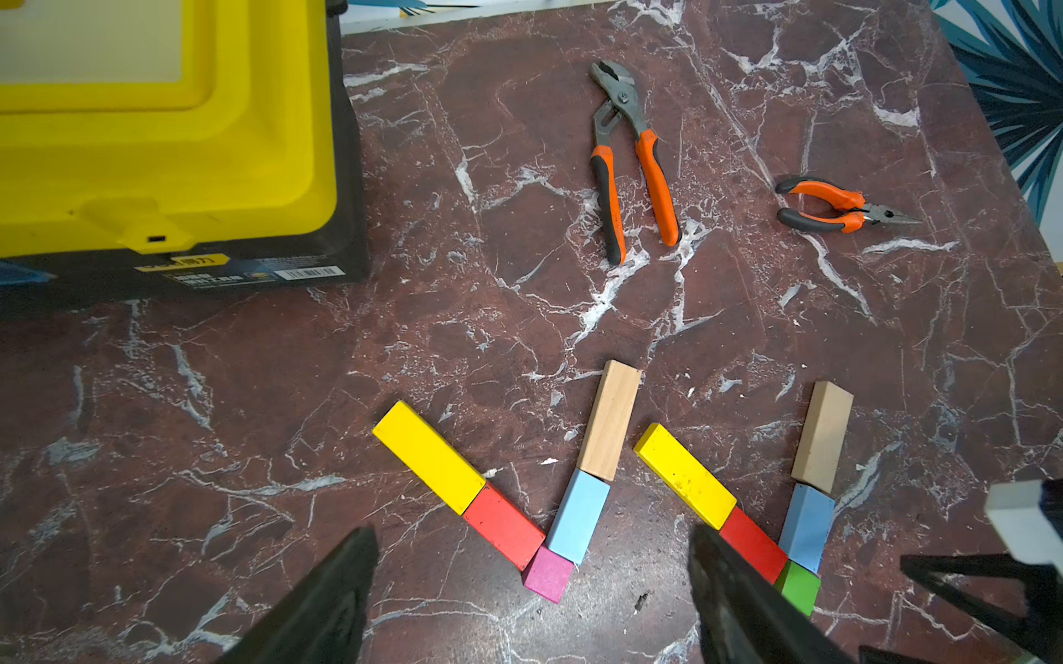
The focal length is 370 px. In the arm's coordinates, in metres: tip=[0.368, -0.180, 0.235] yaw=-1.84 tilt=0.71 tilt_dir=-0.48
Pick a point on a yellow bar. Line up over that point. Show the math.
Yellow bar: pixel (659, 448)
Spot straight below the gripper: (483, 458)
Gap right in the image ≈ 0.146 m
Gap up in the image ≈ 0.006 m
Image right, in the arm's axes = (cos(yaw), sin(yaw)) = (cos(-1.84), sin(-1.84)) = (-0.266, -0.964)
Image up, in the arm's axes = (-sin(yaw), cos(yaw)) = (0.964, -0.266)
Move = gap right · image right + gap up · image up = 0.146 · (-0.266, -0.964) + 0.006 · (0.964, -0.266) = (-0.033, -0.142) m
Target = tip + move = (0.368, -0.180) + (-0.033, -0.142) = (0.335, -0.322) m
Length of the move = √((-0.033)² + (-0.142)²) = 0.146 m
Lined up before the move (within 0.02 m)? 0.146 ≥ 0.02, so no
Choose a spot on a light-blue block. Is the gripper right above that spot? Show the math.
Light-blue block: pixel (581, 508)
Spot straight below the gripper: (483, 458)
Gap right in the image ≈ 0.077 m
Gap up in the image ≈ -0.036 m
Image right, in the arm's axes = (cos(yaw), sin(yaw)) = (cos(-1.84), sin(-1.84)) = (-0.266, -0.964)
Image up, in the arm's axes = (-sin(yaw), cos(yaw)) = (0.964, -0.266)
Move = gap right · image right + gap up · image up = 0.077 · (-0.266, -0.964) + (-0.036) · (0.964, -0.266) = (-0.055, -0.065) m
Target = tip + move = (0.368, -0.180) + (-0.055, -0.065) = (0.313, -0.245) m
Length of the move = √((-0.055)² + (-0.065)²) = 0.085 m
Lined up (within 0.02 m)? 0.085 ≥ 0.02, so no
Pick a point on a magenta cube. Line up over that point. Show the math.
Magenta cube: pixel (548, 572)
Spot straight below the gripper: (483, 458)
Gap right in the image ≈ 0.049 m
Gap up in the image ≈ -0.078 m
Image right, in the arm's axes = (cos(yaw), sin(yaw)) = (cos(-1.84), sin(-1.84)) = (-0.266, -0.964)
Image up, in the arm's axes = (-sin(yaw), cos(yaw)) = (0.964, -0.266)
Move = gap right · image right + gap up · image up = 0.049 · (-0.266, -0.964) + (-0.078) · (0.964, -0.266) = (-0.088, -0.026) m
Target = tip + move = (0.368, -0.180) + (-0.088, -0.026) = (0.280, -0.206) m
Length of the move = √((-0.088)² + (-0.026)²) = 0.092 m
Lined up before the move (within 0.02 m)? 0.092 ≥ 0.02, so no
